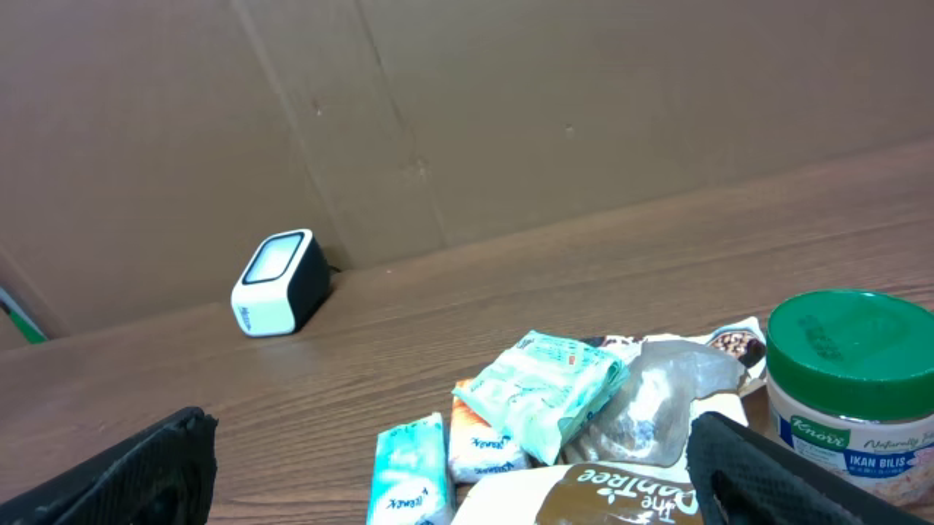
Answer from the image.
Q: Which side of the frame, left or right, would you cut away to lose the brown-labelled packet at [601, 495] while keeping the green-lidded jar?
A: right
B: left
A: B
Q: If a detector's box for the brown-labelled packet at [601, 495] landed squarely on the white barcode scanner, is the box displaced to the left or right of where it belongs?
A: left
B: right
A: A
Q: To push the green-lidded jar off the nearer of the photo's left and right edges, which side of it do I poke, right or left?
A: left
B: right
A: A
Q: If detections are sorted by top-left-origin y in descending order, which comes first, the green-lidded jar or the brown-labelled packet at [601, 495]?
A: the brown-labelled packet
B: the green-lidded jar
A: A
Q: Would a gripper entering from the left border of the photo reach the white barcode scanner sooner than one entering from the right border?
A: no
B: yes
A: B
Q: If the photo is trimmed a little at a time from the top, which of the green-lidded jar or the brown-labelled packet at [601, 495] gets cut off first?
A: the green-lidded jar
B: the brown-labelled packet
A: A
